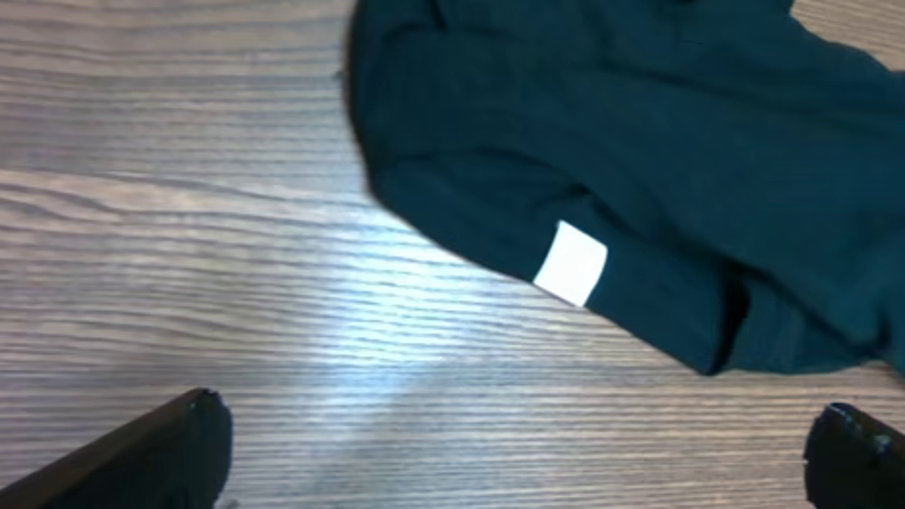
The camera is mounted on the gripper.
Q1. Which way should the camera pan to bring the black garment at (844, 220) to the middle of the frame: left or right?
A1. right

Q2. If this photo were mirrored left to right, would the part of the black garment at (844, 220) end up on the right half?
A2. no

